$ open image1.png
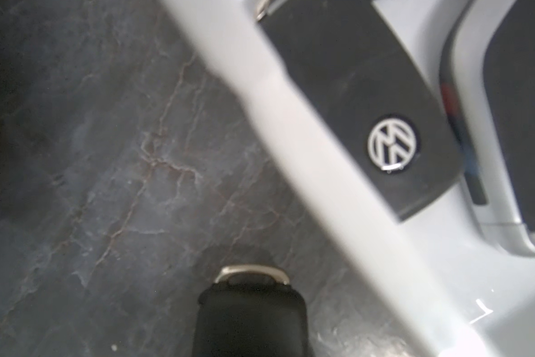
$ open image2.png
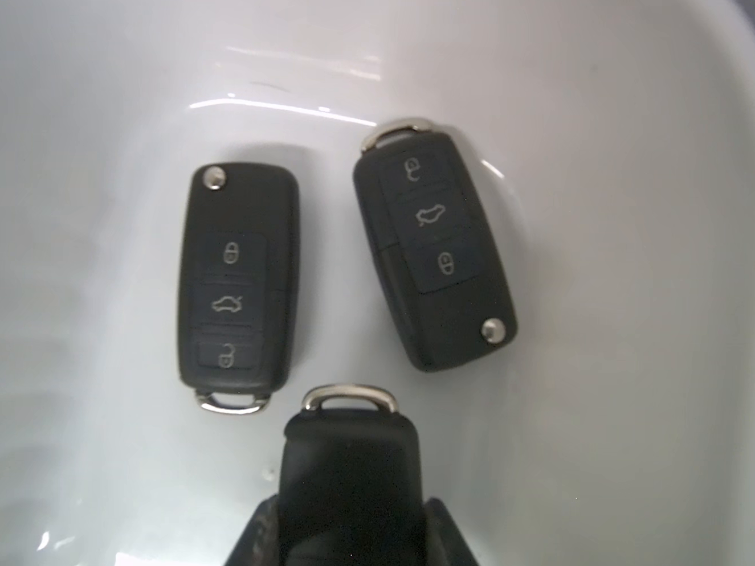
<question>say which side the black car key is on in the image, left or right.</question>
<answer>left</answer>
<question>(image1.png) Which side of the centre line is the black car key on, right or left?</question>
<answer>right</answer>
